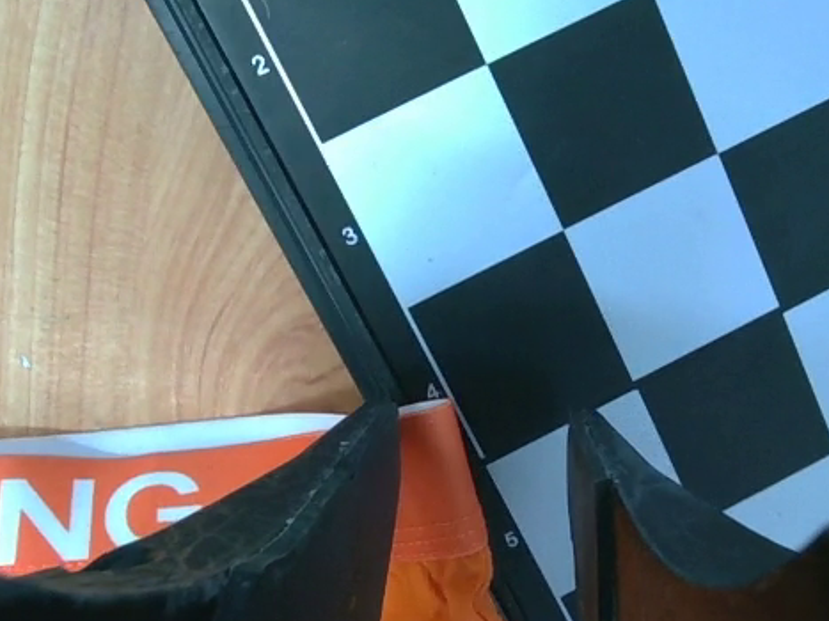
[request] lateral delta fingertips to the glossy chequered board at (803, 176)
(in metres)
[reply] Right: 0.067 m.
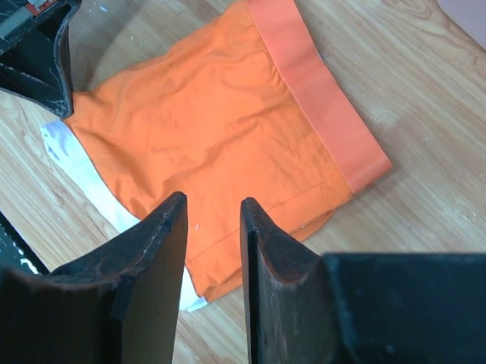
[request] lateral delta fingertips to the underwear
(in metres)
[reply] Right: 0.003 m.
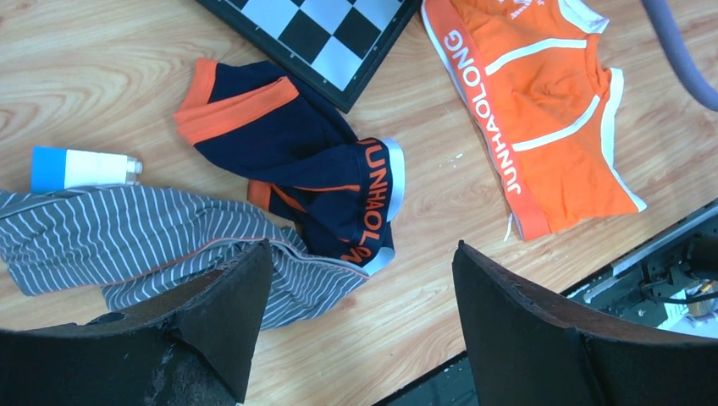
[request] lateral delta fingertips to the underwear at (262, 126)
(in metres)
[reply] Left: 0.086 m.
